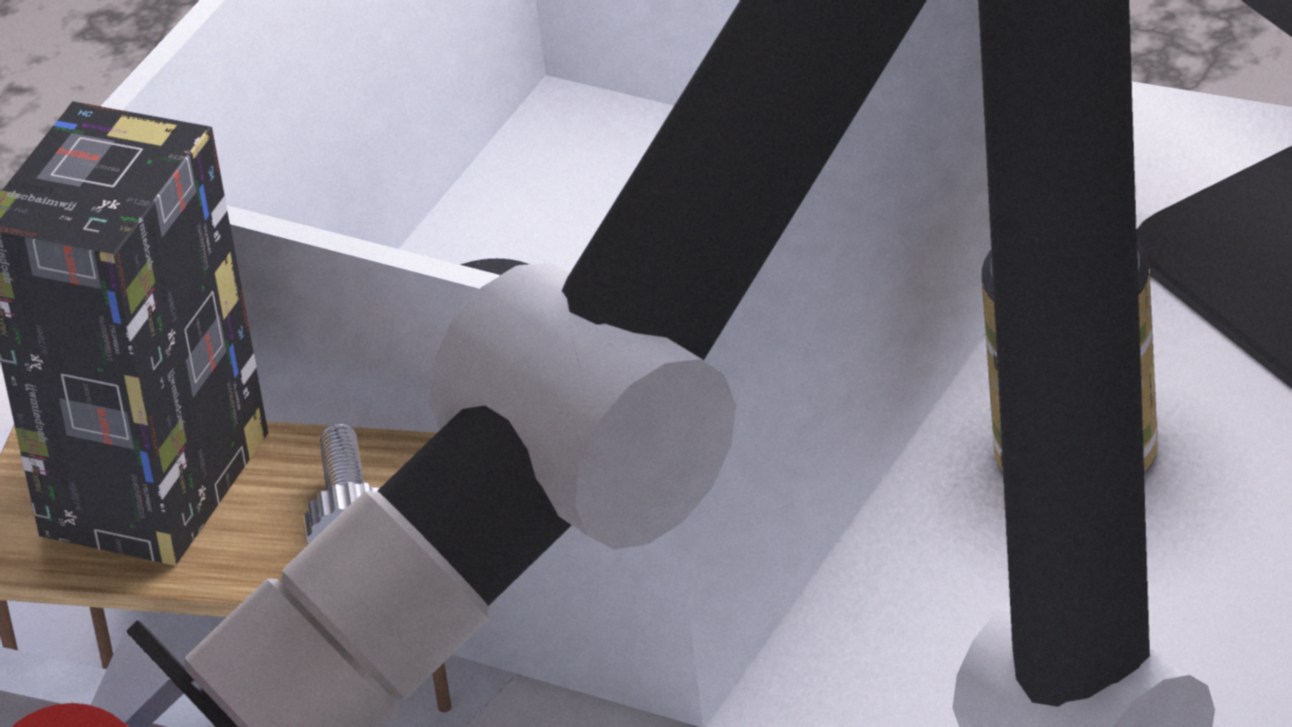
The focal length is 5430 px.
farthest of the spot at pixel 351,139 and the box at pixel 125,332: The spot at pixel 351,139.
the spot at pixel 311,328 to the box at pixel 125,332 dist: 0.5 ft.
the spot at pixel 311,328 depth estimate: 7.6 ft.
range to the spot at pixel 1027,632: 6.9 ft.
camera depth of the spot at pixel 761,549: 7.7 ft.
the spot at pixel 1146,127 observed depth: 8.7 ft.
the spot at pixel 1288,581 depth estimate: 7.8 ft.
